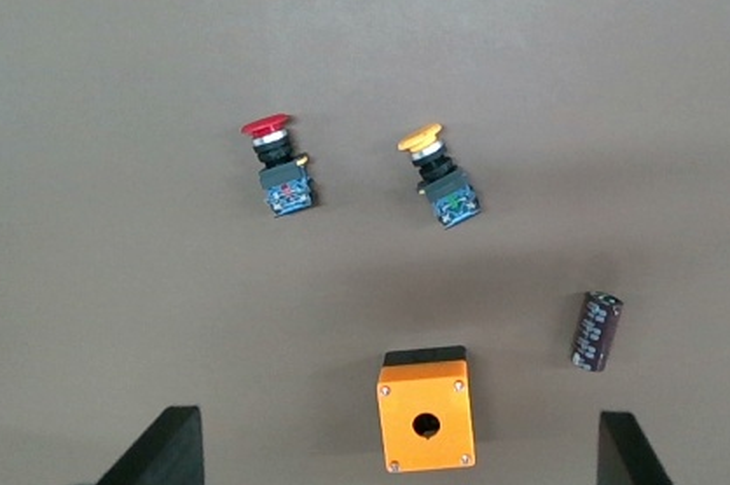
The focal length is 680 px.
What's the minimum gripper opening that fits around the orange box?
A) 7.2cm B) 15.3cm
A)

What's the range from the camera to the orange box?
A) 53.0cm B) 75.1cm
A)

